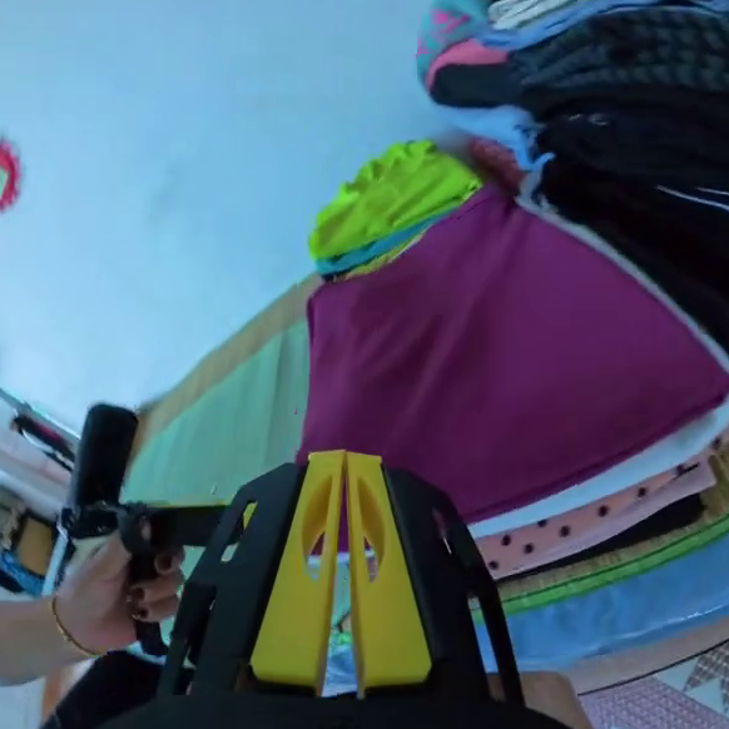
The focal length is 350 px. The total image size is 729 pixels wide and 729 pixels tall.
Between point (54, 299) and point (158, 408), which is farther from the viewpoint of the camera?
point (158, 408)

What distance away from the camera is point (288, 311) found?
129.3 cm

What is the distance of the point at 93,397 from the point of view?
1.623m

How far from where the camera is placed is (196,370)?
1.602 m

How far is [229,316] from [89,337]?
763 mm

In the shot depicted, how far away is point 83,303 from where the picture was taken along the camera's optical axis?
1348mm

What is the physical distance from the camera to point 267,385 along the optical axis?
3.360 ft

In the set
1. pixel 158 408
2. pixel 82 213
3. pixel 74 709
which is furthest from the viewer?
pixel 158 408

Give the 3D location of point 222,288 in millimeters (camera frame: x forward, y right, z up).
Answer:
(1420, -581, 339)

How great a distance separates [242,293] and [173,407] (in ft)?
2.030

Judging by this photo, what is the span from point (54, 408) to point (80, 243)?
3.854 feet

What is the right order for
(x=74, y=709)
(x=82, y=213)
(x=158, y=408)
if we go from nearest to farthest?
(x=74, y=709) < (x=82, y=213) < (x=158, y=408)

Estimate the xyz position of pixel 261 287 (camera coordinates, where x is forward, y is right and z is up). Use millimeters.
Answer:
(1433, -417, 330)

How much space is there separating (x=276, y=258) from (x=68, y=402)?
1.559 metres

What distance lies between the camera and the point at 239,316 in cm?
150.7

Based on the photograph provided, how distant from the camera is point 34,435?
1639 millimetres

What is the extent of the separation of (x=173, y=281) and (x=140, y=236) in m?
0.237

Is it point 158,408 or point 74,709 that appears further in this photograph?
point 158,408

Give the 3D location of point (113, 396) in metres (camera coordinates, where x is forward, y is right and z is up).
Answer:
(1.641, -1.368, -0.095)

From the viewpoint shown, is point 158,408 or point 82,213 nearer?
point 82,213

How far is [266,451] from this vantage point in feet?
2.615

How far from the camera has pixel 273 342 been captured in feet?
3.921

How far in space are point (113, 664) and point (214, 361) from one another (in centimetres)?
124.1
